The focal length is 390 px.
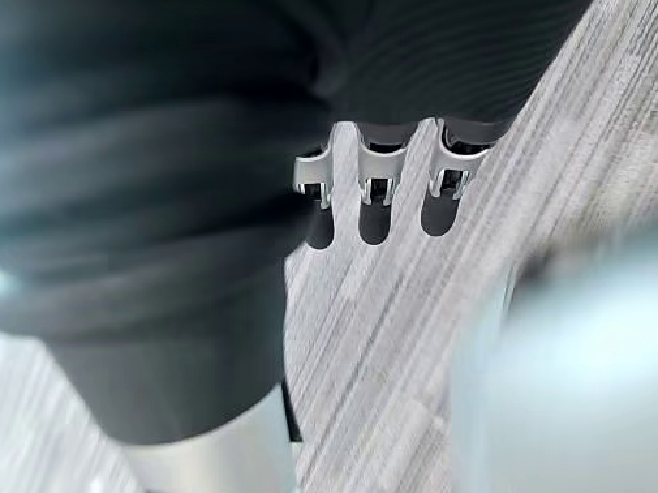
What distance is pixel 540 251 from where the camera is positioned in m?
0.53

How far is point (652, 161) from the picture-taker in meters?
0.48

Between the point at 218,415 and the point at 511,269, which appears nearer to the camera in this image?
the point at 218,415

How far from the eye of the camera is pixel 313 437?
69.1 centimetres

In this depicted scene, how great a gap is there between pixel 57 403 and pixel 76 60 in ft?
4.82

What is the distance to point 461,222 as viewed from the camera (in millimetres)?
601

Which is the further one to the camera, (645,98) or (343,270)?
(343,270)

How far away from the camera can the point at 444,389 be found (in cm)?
57.7

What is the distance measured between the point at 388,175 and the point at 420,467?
1.870 ft

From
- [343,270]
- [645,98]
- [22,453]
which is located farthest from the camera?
[22,453]

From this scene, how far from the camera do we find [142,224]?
50mm

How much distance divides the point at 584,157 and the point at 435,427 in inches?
17.28

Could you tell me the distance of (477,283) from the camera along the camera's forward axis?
0.57 metres

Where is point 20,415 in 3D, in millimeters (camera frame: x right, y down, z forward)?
(-1023, 562, 1312)

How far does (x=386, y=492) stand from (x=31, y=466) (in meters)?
1.23

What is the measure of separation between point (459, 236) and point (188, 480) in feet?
1.93

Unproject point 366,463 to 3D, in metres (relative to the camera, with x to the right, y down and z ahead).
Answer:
(0.063, 0.361, 0.628)

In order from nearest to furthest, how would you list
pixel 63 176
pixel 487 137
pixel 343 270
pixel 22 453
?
pixel 63 176
pixel 487 137
pixel 343 270
pixel 22 453

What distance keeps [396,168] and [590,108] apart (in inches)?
20.30

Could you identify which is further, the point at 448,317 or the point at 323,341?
the point at 323,341

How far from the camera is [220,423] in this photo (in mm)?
61

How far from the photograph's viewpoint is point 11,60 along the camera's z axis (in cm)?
4.1

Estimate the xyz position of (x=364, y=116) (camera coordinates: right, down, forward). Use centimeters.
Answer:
(0.8, -2.9, 8.9)
